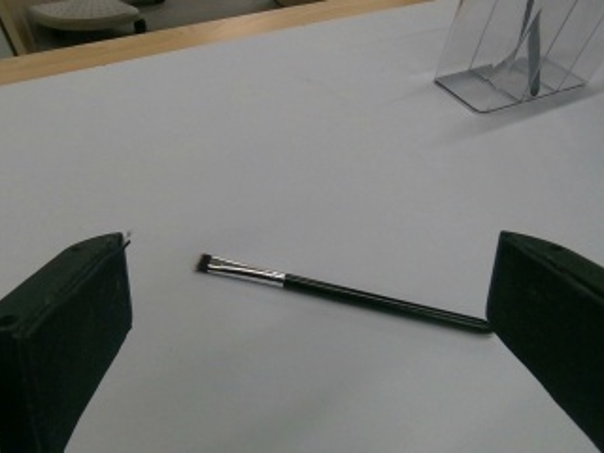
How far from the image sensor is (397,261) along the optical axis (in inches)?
8.95

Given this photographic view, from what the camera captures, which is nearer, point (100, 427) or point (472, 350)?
point (100, 427)

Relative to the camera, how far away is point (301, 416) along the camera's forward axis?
0.169 metres

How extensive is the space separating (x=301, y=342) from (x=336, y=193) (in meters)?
0.104

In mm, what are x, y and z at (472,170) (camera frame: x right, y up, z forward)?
(113, 37, 283)

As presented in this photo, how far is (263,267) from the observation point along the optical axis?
0.217 m

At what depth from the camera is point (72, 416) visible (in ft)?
0.218

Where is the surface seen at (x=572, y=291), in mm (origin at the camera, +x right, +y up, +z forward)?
(48, -12, 77)

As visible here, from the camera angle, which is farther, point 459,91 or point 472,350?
point 459,91

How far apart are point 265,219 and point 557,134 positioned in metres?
0.234

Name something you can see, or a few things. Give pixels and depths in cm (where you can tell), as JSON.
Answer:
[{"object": "thin black makeup brush", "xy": [338, 289], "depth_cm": 20.9}, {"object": "clear plastic organizer", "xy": [527, 51]}]

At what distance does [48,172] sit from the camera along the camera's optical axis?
0.251 metres

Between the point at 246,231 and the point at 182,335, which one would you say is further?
the point at 246,231

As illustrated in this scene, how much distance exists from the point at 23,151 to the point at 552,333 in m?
0.306

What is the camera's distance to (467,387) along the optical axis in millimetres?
184

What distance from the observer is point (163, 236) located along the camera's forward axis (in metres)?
0.224

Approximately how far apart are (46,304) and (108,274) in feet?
0.058

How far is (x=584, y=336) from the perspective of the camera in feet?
0.248
